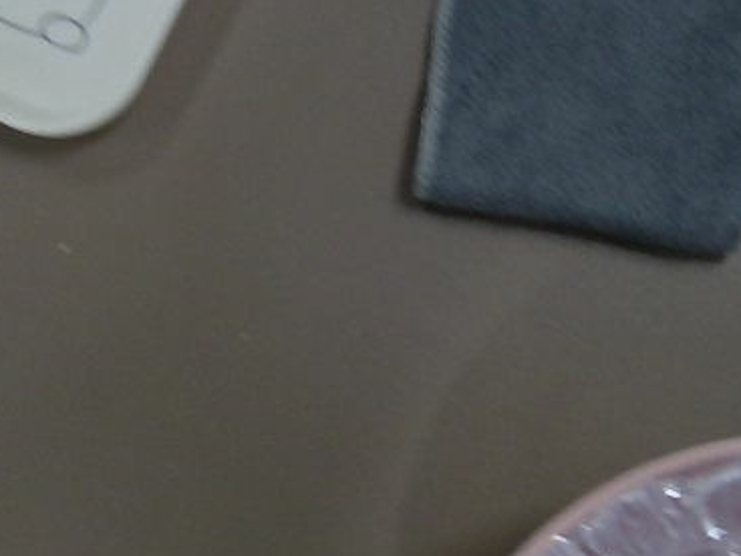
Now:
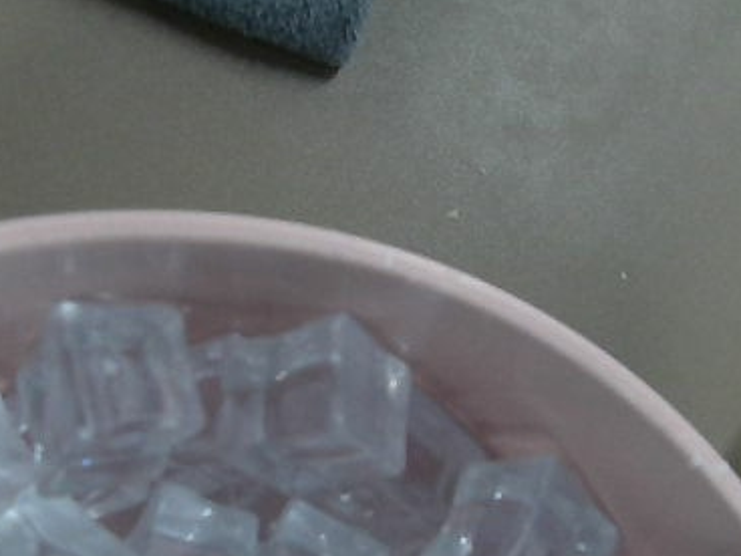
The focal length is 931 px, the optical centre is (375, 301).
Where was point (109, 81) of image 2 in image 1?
[594, 288]
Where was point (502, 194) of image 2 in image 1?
out of view
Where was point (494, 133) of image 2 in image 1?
out of view
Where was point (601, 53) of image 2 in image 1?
out of view
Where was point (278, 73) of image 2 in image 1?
[691, 264]
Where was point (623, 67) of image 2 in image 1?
out of view
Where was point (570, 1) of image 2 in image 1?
out of view
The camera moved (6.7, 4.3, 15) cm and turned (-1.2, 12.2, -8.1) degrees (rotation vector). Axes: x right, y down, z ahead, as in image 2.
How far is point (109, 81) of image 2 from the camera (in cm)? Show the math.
In image 1: (594, 288)
Lens distortion: small
Without the rotation = (594, 288) rotated by (1.2, -12.2, 8.1) degrees = (394, 285)
Disparity in x = 394 − 109 = 285 px
Pixels from centre = 394 − 375 = 19 px
Depth = (focal length × move right − pixels from centre × move ahead) / disparity = (931 × 6.7 − 19 × 15) / 285 = (6237.7 − 285) / 285 = 5952.7 / 285 = 20.9 cm
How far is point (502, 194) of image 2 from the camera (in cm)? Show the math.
In image 1: out of view, so can't triangulate
Depth ≈ 22.8 cm
